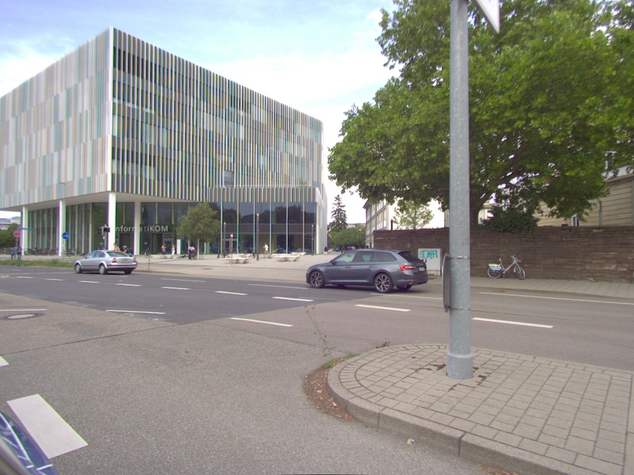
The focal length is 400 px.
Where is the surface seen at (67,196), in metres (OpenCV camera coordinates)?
(-34.56, -5.56, 55.70)

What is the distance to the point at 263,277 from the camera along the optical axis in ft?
73.2

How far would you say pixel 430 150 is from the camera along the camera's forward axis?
15.9 m

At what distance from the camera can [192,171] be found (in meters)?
58.9

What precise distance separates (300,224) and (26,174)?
45679 mm

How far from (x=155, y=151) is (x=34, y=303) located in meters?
47.6

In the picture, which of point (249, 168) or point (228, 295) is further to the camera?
point (249, 168)

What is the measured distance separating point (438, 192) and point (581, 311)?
13.6 metres

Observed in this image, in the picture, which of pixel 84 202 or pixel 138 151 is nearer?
pixel 138 151

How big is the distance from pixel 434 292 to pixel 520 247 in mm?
6865

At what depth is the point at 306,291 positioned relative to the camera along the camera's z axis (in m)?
14.5

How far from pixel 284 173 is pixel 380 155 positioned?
57.7m

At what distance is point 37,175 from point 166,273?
2014 inches

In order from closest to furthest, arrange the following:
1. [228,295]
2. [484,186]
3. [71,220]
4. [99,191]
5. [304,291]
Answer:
[228,295] < [304,291] < [484,186] < [99,191] < [71,220]

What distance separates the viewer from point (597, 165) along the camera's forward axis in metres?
12.8

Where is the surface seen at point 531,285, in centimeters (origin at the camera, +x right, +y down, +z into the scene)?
(847, 185, 1539)

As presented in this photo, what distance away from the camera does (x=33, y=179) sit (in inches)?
2499

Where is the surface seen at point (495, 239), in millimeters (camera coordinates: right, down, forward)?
(8449, 88, 18543)

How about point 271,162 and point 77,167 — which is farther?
point 271,162

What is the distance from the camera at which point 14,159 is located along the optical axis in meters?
68.5

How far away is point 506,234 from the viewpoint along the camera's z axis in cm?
1826

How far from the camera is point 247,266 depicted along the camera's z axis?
3176cm

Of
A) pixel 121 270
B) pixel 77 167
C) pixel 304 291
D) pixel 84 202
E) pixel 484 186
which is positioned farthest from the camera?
pixel 84 202
